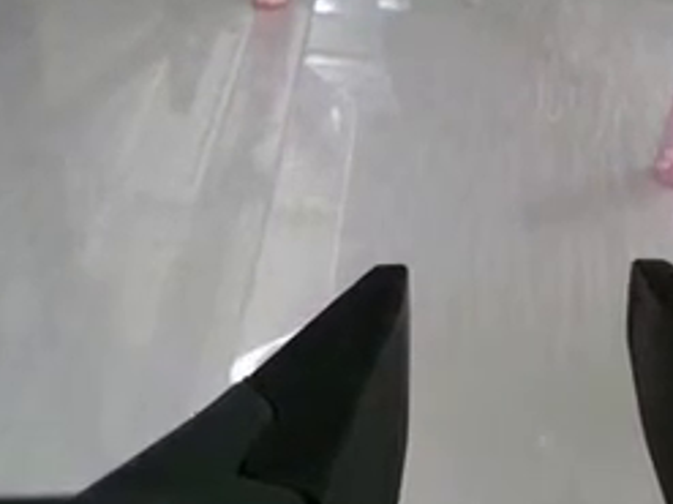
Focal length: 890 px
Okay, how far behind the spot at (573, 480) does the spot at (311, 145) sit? 14.2 cm.
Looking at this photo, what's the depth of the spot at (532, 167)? 47.5 cm.
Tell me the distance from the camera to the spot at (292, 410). 7.2 cm.
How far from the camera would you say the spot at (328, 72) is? 53.3 cm.
